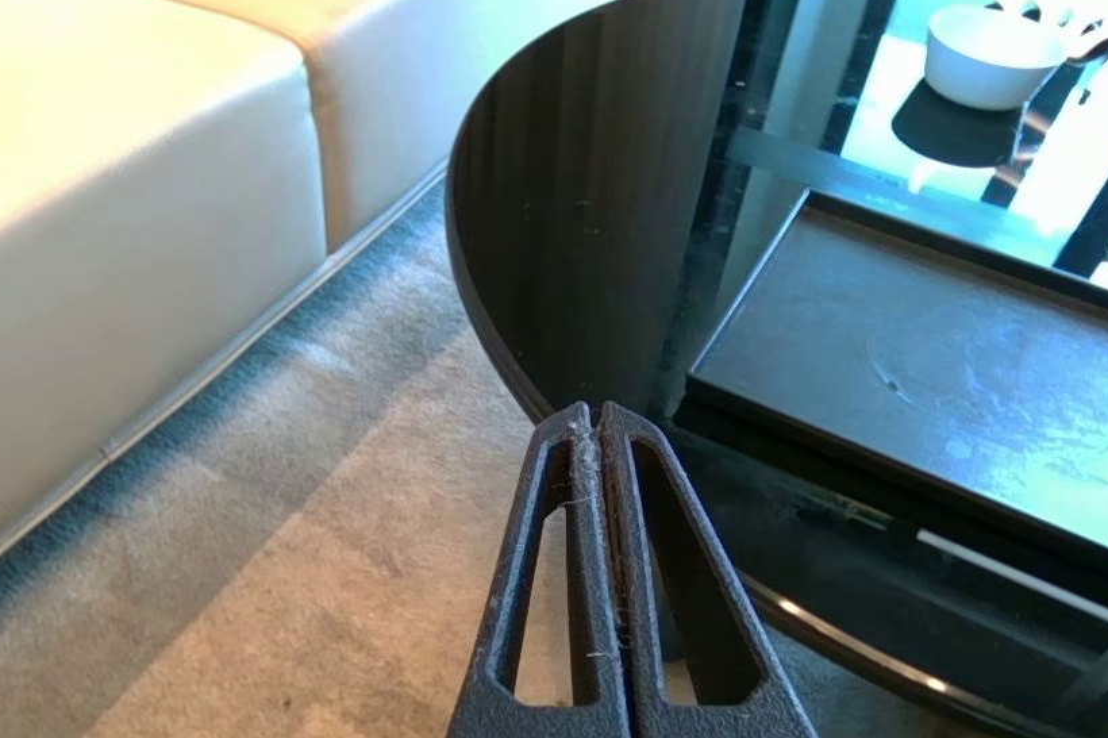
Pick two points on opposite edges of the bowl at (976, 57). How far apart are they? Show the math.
Actual size ≈ 10.7 cm
Endpoints: (928, 49), (1053, 71)
Apparent size = √((1053 - 928)² + (71 - 49)²) = 127 px
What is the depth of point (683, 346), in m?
0.55
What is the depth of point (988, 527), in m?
0.47
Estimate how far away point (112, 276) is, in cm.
79.0
